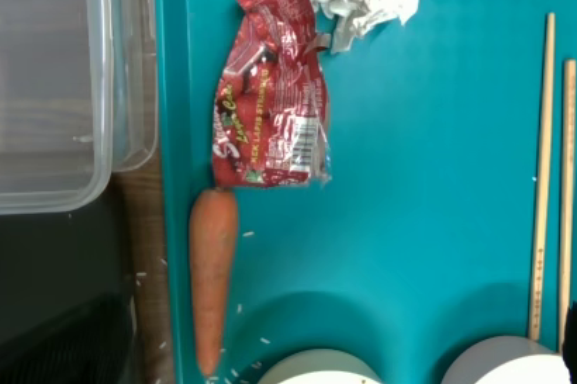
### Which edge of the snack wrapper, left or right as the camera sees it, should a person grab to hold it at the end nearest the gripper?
right

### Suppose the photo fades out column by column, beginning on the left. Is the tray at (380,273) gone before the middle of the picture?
no

